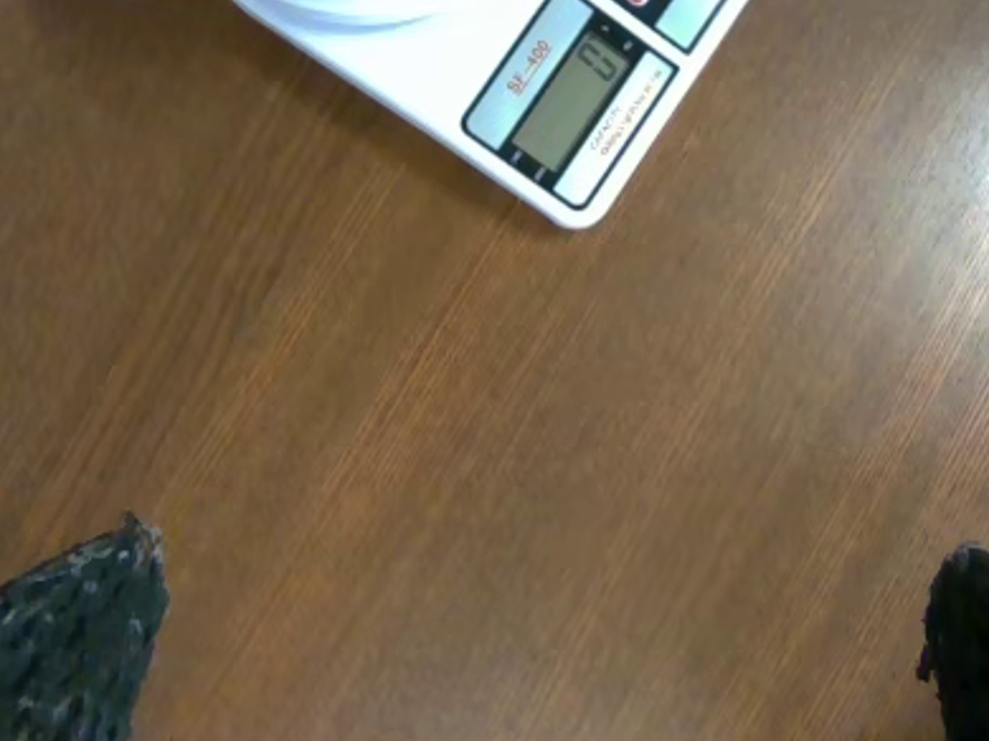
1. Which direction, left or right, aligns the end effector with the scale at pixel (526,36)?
left
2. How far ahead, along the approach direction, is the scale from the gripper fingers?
about 0.244 m
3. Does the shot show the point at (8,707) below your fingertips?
yes
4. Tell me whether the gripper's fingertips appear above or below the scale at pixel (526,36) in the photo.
below
